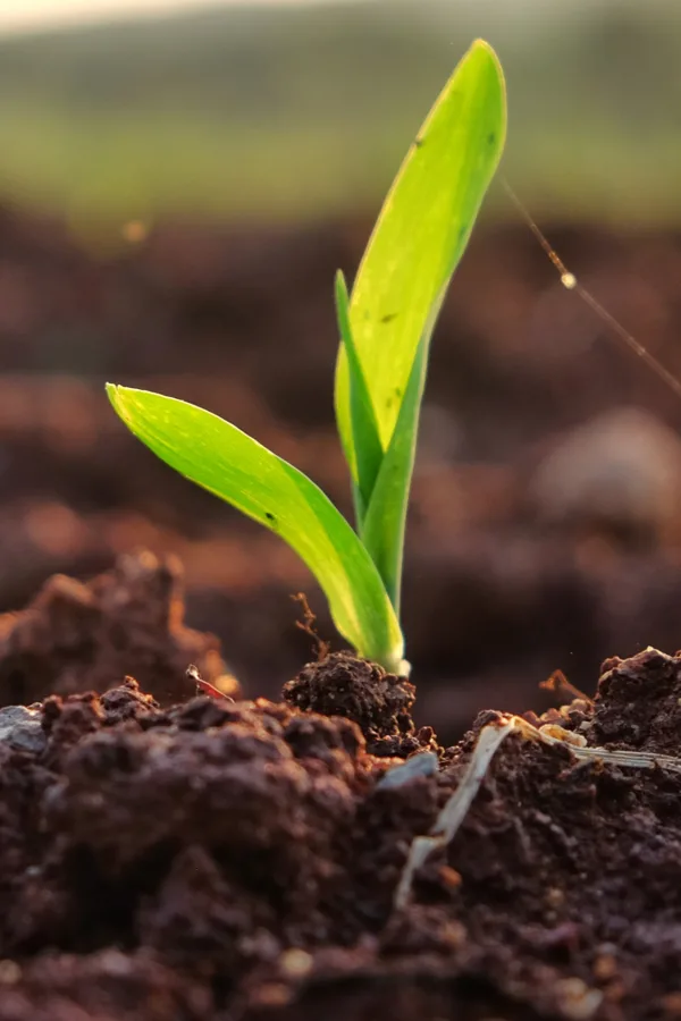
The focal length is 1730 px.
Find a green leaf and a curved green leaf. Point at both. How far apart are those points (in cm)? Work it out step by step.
Green leaf: at (417, 290), depth ≈ 20.8 cm
Curved green leaf: at (272, 508), depth ≈ 19.7 cm
Offset across the image ≈ 3.1 cm
Depth offset = 20.8 − 19.7 = 1.1 cm
Straight-line distance = √(offset across the image² + depth offset²) = √(3.1² + 1.1²) = 3.3 cm
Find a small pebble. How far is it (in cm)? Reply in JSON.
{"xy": [409, 770], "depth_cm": 15.7}
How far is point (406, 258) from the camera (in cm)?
20.8
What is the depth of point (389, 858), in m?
0.150
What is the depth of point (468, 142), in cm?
20.3
